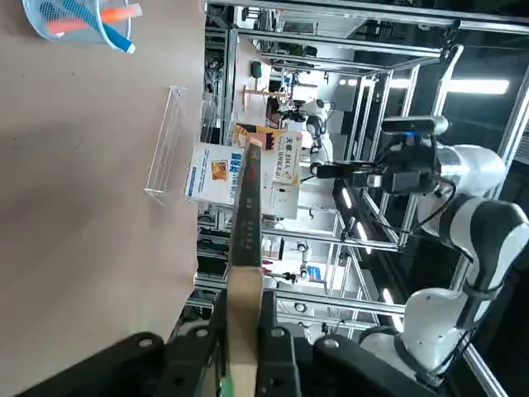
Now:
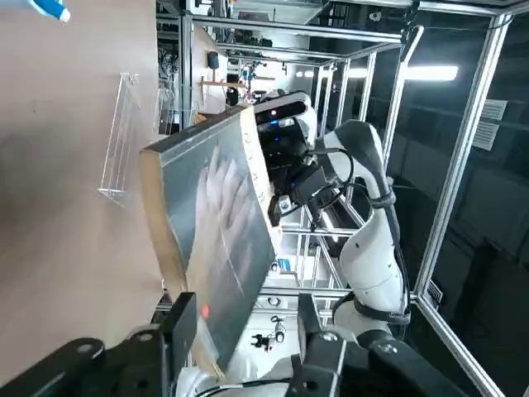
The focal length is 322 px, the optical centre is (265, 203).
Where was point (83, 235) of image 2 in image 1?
[128, 229]
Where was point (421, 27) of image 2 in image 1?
[460, 46]
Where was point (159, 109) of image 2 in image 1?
[201, 118]
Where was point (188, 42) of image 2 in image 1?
[233, 54]
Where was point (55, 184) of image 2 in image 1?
[110, 184]
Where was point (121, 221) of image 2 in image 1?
[162, 219]
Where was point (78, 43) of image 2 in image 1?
[137, 62]
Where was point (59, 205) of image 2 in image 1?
[111, 202]
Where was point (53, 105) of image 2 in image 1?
[113, 116]
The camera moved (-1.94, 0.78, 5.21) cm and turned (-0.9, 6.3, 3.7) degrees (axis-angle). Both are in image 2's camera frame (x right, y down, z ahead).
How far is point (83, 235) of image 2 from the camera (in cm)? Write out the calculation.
Same point in image 1: (128, 229)
Lens distortion: small
With the camera's turn undone = (128, 229) rotated by (0.9, -6.3, -3.7) degrees = (86, 236)
Shift in x = 86 - 83 = 3 px, too small to triangulate
Depth by eye ≈ 67.2 cm
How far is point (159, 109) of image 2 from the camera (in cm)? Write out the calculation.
Same point in image 1: (201, 118)
Lens distortion: small
With the camera's turn undone = (201, 118) rotated by (0.9, -6.3, -3.7) degrees = (157, 116)
Shift in y = 116 - 109 = 7 px, too small to triangulate
Depth by eye ≈ 115.8 cm
